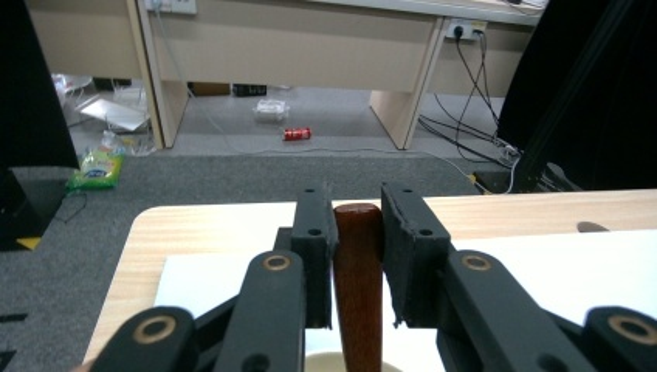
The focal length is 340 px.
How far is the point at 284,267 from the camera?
70 millimetres

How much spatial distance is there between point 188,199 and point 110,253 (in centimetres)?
33.2

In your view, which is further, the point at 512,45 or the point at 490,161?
the point at 490,161

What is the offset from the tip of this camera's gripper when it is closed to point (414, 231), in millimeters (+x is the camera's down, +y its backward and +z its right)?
(3, 34, 11)

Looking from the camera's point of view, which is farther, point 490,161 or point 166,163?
point 490,161

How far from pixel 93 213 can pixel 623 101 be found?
1921 mm

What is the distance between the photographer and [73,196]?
4.069 feet

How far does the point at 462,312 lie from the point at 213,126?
6.119 ft

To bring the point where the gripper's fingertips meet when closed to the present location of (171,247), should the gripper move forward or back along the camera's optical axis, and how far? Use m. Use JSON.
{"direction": "forward", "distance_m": 0.214}

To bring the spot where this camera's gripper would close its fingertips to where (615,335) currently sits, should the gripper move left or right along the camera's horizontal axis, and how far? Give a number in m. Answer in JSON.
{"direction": "right", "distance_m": 0.037}

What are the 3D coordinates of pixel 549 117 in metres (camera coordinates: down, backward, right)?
(-0.285, -1.366, 0.909)

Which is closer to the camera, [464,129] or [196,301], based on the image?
[196,301]

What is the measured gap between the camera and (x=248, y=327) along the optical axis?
53 mm

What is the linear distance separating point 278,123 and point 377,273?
1.855 metres

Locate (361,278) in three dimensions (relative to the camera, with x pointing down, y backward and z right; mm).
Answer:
(29, -108, 11)

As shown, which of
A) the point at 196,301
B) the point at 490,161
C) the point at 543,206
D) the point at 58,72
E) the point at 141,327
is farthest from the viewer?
the point at 490,161

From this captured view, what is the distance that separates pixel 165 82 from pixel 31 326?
1.008m

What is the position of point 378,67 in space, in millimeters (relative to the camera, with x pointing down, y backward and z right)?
(-542, -1525, 233)

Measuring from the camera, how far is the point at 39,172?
50.85 inches

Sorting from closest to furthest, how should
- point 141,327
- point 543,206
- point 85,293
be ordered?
point 141,327
point 543,206
point 85,293

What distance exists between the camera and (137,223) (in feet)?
1.137

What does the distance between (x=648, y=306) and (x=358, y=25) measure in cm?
132.8

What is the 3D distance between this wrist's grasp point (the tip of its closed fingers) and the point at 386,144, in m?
1.802

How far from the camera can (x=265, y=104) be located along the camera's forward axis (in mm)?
1963

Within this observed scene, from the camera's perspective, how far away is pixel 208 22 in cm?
126.9

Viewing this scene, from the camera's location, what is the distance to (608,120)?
4.055 ft

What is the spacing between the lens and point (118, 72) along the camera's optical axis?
1.333m
